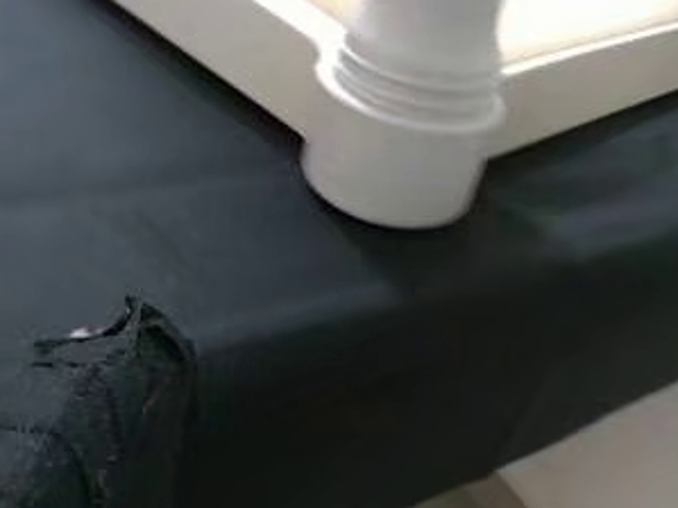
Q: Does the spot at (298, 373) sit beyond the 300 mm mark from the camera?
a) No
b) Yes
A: a
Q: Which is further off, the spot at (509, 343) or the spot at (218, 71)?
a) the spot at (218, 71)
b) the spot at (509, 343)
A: a
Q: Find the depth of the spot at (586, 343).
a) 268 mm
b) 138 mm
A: a
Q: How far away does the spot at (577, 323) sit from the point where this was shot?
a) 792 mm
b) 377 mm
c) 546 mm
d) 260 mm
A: d
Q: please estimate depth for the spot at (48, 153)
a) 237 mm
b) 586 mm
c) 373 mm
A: a
